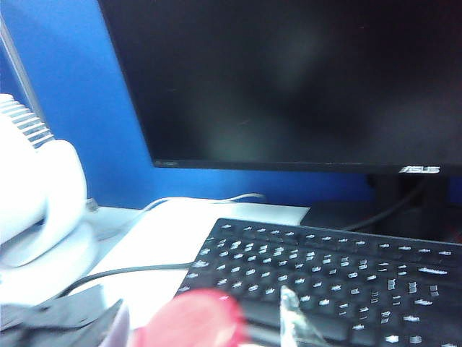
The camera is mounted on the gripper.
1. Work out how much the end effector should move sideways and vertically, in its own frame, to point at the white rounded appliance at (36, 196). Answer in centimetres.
Left by 27.2cm / down by 18.4cm.
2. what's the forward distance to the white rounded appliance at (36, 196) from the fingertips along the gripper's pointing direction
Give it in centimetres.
About 30.3cm.
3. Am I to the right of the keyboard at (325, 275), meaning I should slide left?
No.
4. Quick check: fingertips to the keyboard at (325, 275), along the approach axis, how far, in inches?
About 7.4in.
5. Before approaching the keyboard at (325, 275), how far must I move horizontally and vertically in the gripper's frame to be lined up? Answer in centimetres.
Right by 10.4cm / down by 20.3cm.
